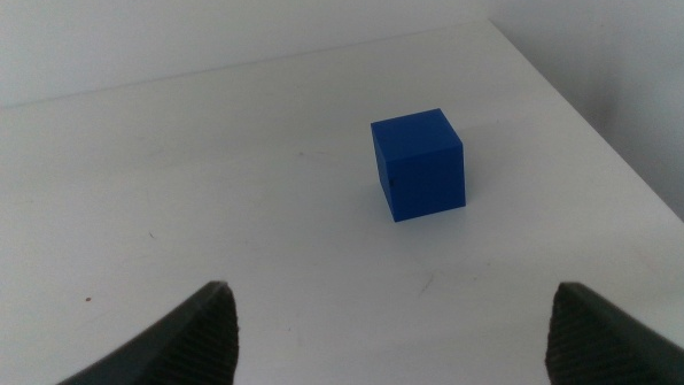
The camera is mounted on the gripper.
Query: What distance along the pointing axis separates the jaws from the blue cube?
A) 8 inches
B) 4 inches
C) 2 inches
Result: A
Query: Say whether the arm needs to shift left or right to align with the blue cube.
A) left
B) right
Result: B
